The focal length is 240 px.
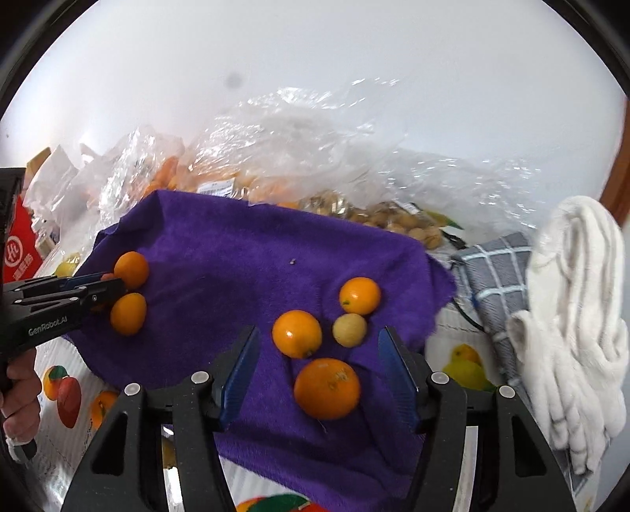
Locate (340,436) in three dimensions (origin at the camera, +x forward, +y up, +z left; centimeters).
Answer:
(13.1, -11.0, -1.4)

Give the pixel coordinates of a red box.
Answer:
[18,244]

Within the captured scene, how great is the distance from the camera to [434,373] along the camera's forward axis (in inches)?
2.94

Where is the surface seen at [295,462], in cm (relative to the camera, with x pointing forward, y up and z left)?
(9.8, -10.3, 1.3)

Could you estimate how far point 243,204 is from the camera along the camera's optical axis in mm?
240

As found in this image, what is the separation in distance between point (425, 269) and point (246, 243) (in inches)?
6.95

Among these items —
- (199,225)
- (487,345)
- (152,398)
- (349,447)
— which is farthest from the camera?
(199,225)

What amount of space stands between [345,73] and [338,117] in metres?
0.074

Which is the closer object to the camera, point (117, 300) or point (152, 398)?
point (152, 398)

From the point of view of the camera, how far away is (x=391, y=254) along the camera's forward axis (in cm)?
21.8

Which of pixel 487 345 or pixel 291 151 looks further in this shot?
pixel 291 151

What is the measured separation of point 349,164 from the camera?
0.232m

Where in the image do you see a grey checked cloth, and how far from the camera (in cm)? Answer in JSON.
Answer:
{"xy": [496, 275], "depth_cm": 19.2}

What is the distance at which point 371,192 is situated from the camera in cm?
22.0

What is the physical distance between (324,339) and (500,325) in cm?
15.4

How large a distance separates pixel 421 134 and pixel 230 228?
23.9 cm

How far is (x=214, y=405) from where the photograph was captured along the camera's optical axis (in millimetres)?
64

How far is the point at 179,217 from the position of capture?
10.05 inches

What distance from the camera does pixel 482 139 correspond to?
0.741ft
